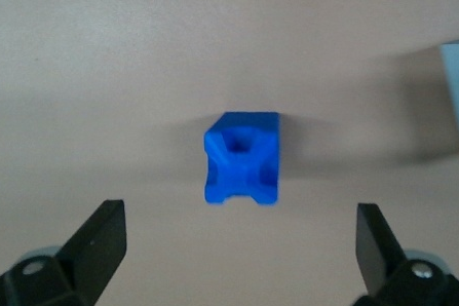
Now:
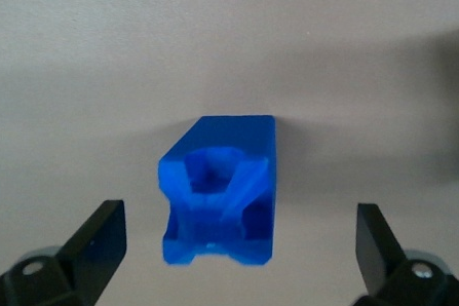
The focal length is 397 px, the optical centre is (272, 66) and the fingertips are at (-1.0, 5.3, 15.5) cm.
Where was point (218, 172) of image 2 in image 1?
[242, 143]
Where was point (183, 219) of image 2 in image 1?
[220, 171]
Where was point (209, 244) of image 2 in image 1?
[237, 189]
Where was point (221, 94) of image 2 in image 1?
[239, 96]
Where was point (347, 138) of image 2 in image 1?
[332, 129]
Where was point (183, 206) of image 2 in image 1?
[220, 163]
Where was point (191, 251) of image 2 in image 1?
[225, 193]
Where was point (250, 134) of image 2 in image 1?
[263, 120]
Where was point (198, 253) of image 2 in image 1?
[229, 194]
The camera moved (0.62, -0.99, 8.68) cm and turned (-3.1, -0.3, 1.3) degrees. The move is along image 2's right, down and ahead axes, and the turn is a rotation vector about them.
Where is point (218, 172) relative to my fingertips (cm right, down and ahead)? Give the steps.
Same point in image 1: (242, 143)
Lens distortion: small
With the camera's turn undone = (242, 143) rotated by (3.1, 0.3, -1.3) degrees = (246, 122)
Shift in y = 122 − 172 = -50 px
Pixels from centre = 122 − 66 = 56 px
Depth = (focal length × move down − pixels from centre × move ahead) / shift = (397 × (-0.99) − 56 × 8.68) / (-50) = (-393.03 − 486.08) / (-50) = -879.11 / (-50) = 17.6 cm
Right of the camera = (x − centre x) × depth / focal length = (218 − 272) × 17.6 / 397 = -2.4 cm
Down from the camera = (y − centre y) × depth / focal length = (172 − 66) × 17.6 / 397 = 4.7 cm
Offset = (right, down, depth) − fingertips = (-2.4, 4.7, 17.6) − (-1.0, 5.3, 15.5) = (-1.4, -0.6, 2.1) cm
Between the fingers? no
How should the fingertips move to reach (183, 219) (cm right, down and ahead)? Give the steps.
Same point in image 1: (220, 171)
Lens distortion: small
With the camera's turn undone = (220, 171) rotated by (3.1, 0.3, -1.3) degrees = (225, 149)
Shift in y = 149 − 219 = -70 px
Pixels from centre = 149 − 66 = 83 px
Depth = (focal length × move down − pixels from centre × move ahead) / shift = (397 × (-0.99) − 83 × 8.68) / (-70) = (-393.03 − 720.44) / (-70) = -1113.47 / (-70) = 15.9 cm
Right of the camera = (x − centre x) × depth / focal length = (183 − 272) × 15.9 / 397 = -3.6 cm
Down from the camera = (y − centre y) × depth / focal length = (219 − 66) × 15.9 / 397 = 6.1 cm
Offset = (right, down, depth) − fingertips = (-3.6, 6.1, 15.9) − (-1.0, 5.3, 15.5) = (-2.6, 0.8, 0.4) cm
Between the fingers? maybe
